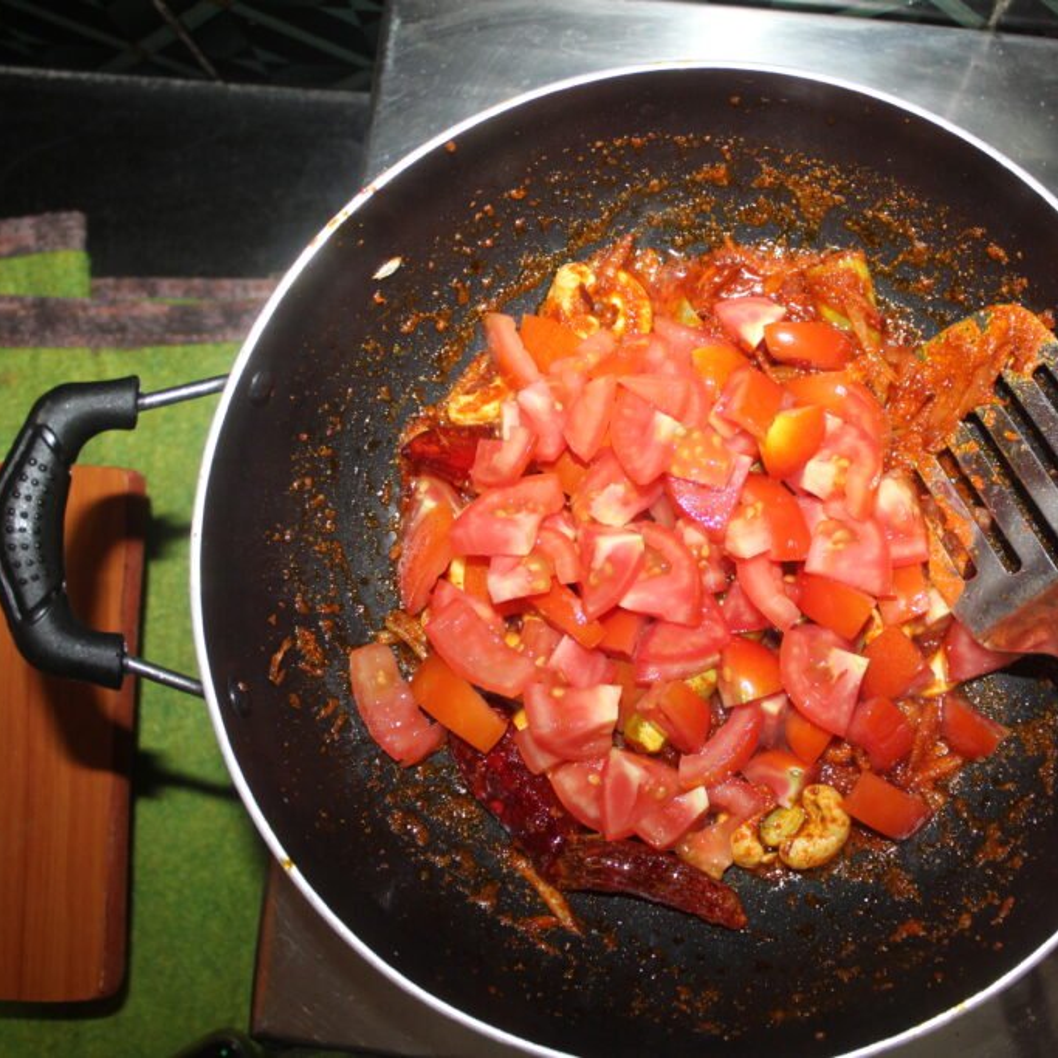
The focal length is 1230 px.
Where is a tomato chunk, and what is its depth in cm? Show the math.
Location: (389, 707)
Edges: (357, 648), (420, 758)
Size in pixels = √((420 - 357)² + (758 - 648)²) = 127 px
True size ≈ 3.9 cm
Distance from the camera = focal length × true size / size in pixels = 1230 × 3.9 / 127 = 37.8 cm
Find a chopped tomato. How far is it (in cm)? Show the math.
Location: (425, 539)
Edges: (412, 612), (436, 477)
Size in pixels = √((436 - 412)² + (612 - 477)²) = 137 px
True size ≈ 4.2 cm
Distance from the camera = focal length × true size / size in pixels = 1230 × 4.2 / 137 = 37.7 cm
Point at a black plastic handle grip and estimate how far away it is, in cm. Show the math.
Location: (44, 529)
Edges: (44, 671), (59, 386)
Size in pixels = √((59 - 44)² + (671 - 386)²) = 285 px
True size ≈ 7.2 cm
Distance from the camera = focal length × true size / size in pixels = 1230 × 7.2 / 285 = 31.1 cm
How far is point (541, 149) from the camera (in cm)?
36.6
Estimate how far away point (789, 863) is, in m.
0.369
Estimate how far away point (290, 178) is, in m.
0.506
